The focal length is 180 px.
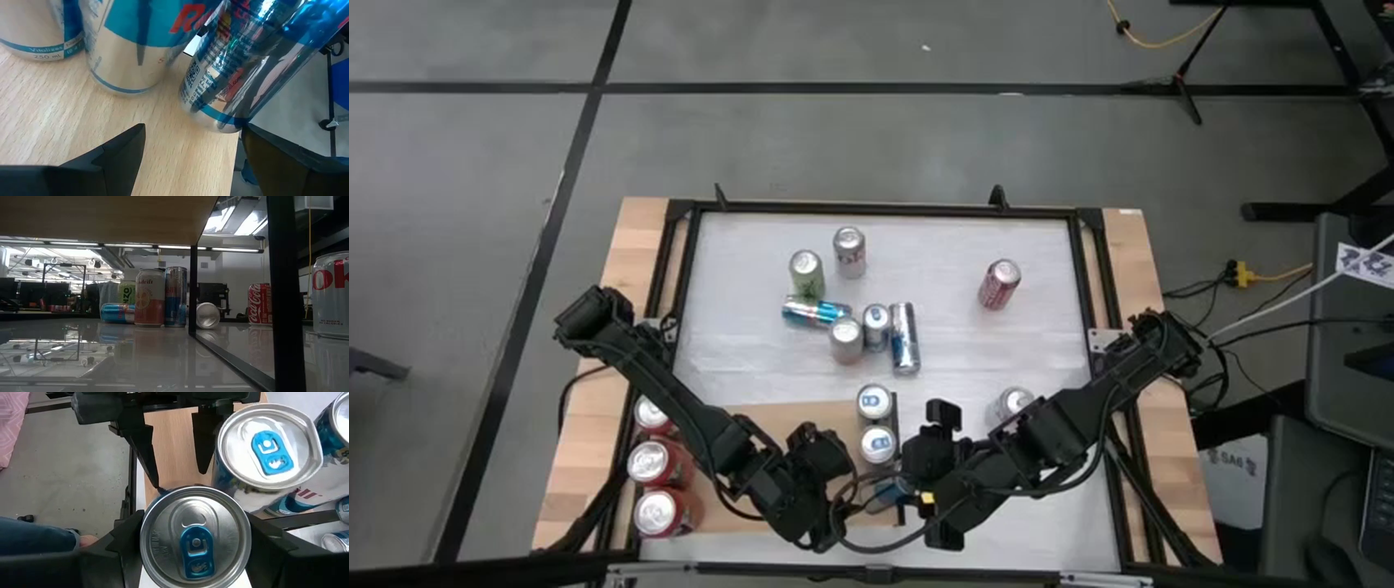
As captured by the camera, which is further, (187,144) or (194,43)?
(194,43)

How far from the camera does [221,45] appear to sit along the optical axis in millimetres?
84

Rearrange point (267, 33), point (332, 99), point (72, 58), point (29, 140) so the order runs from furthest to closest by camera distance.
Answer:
point (332, 99) > point (72, 58) > point (29, 140) > point (267, 33)

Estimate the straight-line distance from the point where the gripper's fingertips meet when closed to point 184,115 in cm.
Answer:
2.7

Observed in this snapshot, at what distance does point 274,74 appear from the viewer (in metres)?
0.084

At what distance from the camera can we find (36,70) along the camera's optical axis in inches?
4.21

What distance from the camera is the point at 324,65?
1.925 meters

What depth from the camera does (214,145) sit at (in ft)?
0.451

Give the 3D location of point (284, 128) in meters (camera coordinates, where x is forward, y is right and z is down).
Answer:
(1.440, 0.891, 0.234)

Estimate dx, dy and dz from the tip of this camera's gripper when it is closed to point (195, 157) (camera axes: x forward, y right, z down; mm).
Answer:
(19, 4, 23)

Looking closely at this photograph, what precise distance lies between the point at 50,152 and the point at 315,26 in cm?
14.1

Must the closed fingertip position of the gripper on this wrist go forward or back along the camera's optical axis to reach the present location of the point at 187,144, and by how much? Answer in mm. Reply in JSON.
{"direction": "forward", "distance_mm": 20}

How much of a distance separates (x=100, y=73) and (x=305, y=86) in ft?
6.799

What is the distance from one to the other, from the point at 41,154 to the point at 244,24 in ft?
0.402

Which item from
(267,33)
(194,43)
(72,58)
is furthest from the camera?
(194,43)

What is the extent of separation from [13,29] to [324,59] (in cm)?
261.7

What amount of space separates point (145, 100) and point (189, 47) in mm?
64

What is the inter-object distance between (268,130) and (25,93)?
1.530 m

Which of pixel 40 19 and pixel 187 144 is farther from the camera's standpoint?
pixel 187 144

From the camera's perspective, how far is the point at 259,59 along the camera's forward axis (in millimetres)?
80

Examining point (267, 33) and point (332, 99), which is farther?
point (332, 99)

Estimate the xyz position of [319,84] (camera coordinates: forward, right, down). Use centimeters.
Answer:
(179.0, 147.0, -15.6)

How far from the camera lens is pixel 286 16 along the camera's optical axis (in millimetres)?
68

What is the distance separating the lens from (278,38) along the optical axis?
2.88 inches

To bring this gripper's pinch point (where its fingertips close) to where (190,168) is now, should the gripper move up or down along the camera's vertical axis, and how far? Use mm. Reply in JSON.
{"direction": "down", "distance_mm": 30}

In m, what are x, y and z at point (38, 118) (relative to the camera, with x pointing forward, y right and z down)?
(0.100, -0.079, 0.011)

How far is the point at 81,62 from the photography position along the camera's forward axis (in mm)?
118
